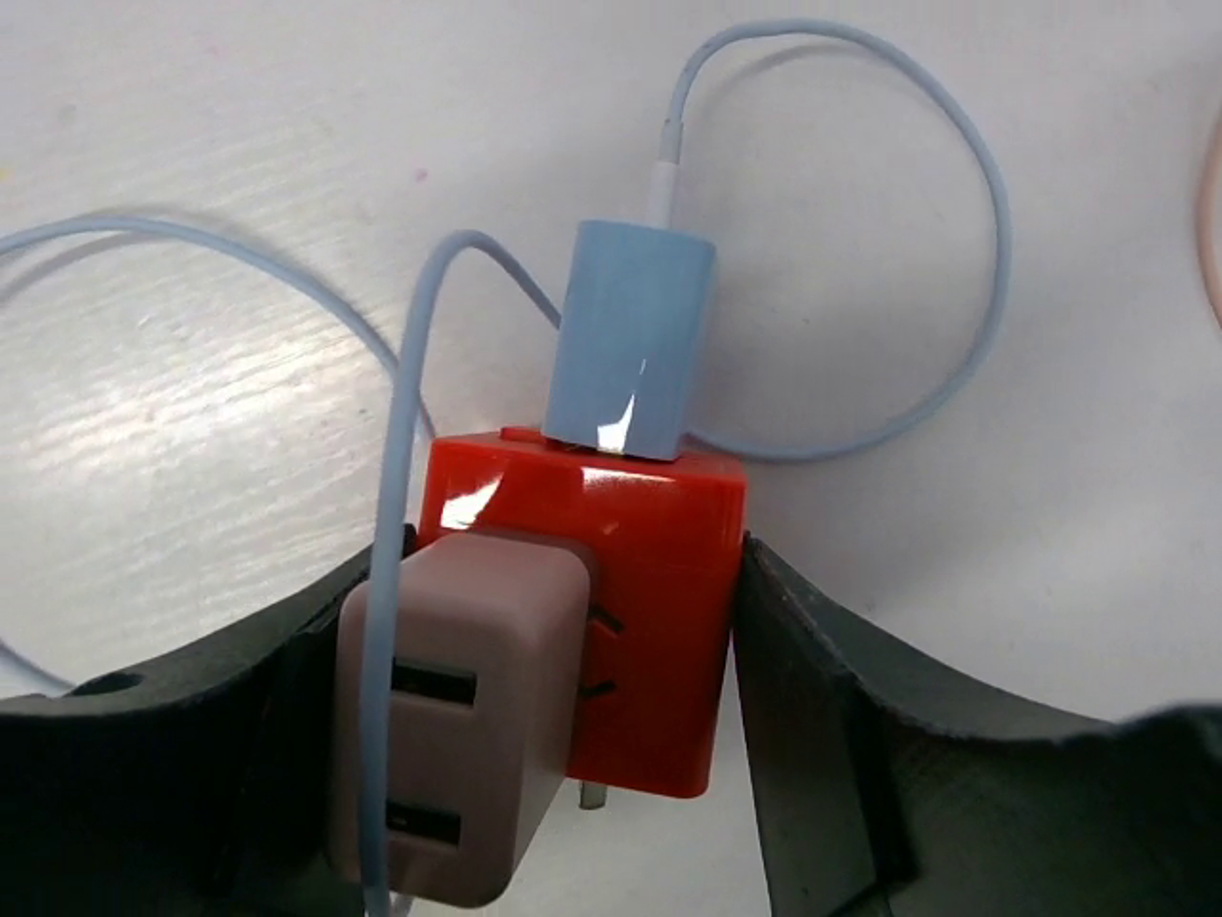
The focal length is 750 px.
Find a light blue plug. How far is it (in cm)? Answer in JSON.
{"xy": [631, 365], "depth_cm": 13.8}
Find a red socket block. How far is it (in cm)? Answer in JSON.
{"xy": [650, 575], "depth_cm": 12.6}
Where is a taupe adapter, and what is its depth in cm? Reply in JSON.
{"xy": [451, 734], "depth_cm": 9.5}
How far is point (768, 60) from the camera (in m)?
0.186
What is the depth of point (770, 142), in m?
0.188
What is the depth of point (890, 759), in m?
0.065
